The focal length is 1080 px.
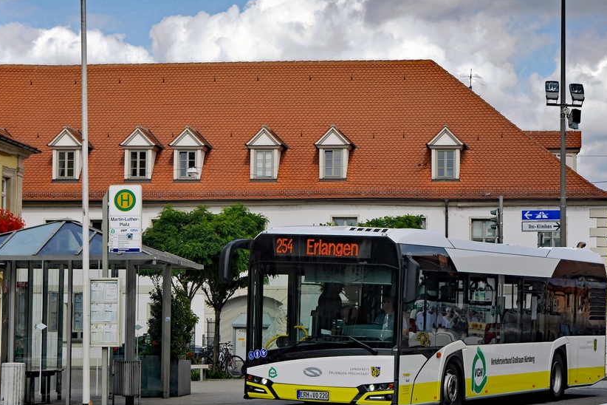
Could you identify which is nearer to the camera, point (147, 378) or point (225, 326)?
point (147, 378)

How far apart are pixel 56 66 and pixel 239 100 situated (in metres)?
10.1

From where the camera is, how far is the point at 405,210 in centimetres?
4722

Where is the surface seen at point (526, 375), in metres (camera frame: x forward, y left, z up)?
(20.61, -4.28, -3.30)

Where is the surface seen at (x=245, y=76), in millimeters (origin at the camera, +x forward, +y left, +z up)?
(54093, 2891, 6282)

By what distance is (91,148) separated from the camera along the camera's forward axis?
5065 centimetres

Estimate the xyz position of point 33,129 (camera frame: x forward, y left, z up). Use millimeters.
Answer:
(51459, 12779, 3443)

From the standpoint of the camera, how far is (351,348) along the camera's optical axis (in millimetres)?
16436

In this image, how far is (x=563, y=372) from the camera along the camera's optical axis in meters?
22.3

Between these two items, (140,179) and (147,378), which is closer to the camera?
(147,378)

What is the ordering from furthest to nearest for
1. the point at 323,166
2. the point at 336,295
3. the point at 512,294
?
the point at 323,166 → the point at 512,294 → the point at 336,295

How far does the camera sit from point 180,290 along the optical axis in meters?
25.6

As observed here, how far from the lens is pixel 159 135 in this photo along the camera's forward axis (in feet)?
167

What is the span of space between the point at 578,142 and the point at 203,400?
36.7m

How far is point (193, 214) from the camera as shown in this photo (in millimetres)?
36714

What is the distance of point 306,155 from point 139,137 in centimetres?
761

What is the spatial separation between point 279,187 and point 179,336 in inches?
1025

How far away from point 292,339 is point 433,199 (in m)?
30.9

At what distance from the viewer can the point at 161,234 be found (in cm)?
3682

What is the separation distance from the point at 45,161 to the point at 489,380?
34689 mm

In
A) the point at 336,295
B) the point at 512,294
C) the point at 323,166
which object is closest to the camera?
the point at 336,295

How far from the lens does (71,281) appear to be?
1881 cm
